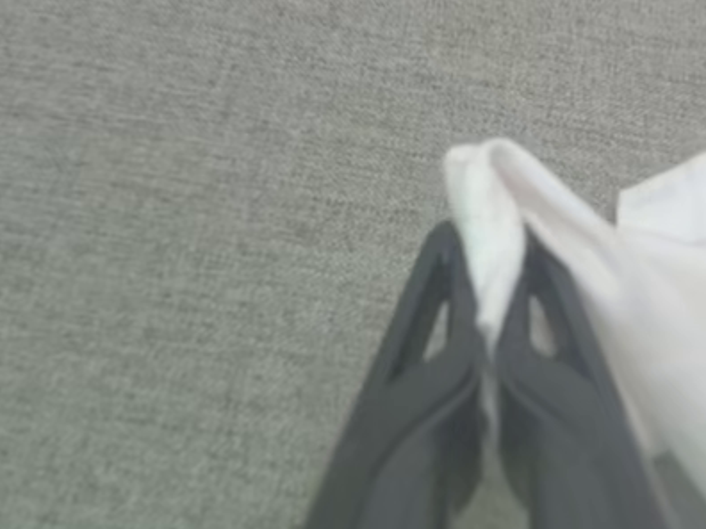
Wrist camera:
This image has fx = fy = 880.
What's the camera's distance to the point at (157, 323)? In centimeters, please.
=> Around 15.5 centimeters.
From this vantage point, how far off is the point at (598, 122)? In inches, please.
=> Around 6.8 inches.
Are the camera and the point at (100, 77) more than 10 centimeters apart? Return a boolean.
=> True
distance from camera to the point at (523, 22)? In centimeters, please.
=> Around 18.6 centimeters.
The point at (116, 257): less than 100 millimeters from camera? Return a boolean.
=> False
